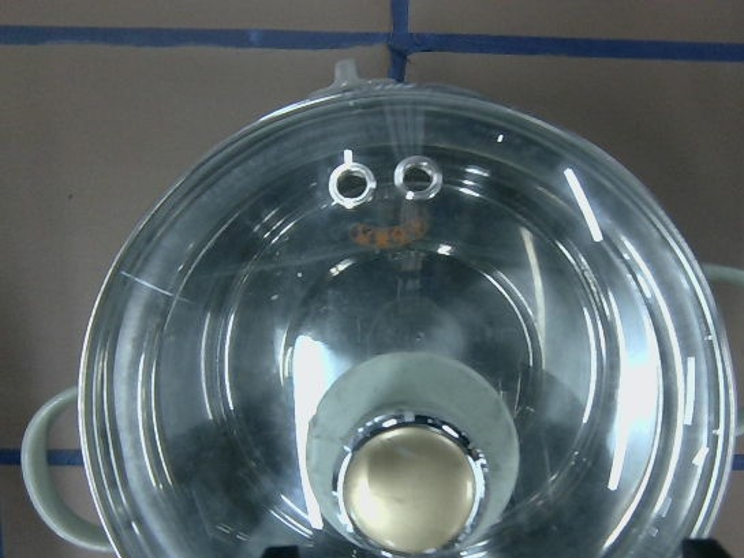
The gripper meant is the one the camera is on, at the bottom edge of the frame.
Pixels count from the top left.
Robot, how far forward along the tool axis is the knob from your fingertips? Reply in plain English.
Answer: Moving straight along its axis, the tool tip reaches the level of the knob after 2.0cm.
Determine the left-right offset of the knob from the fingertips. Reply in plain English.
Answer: Laterally, the knob lies away from the gripper tips by 2.0cm to the left.
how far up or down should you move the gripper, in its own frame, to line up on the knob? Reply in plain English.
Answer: In the end effector's frame, the knob's up/down displacement from the approach line is 1.0cm up.
